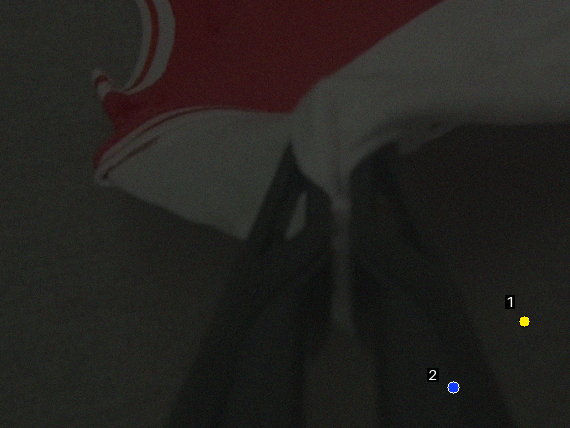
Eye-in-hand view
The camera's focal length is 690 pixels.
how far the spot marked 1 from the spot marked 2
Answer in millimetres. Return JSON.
{"answer_mm": 159}
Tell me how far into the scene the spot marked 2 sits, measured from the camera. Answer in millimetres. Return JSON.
{"answer_mm": 67}
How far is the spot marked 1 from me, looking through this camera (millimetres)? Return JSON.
{"answer_mm": 215}
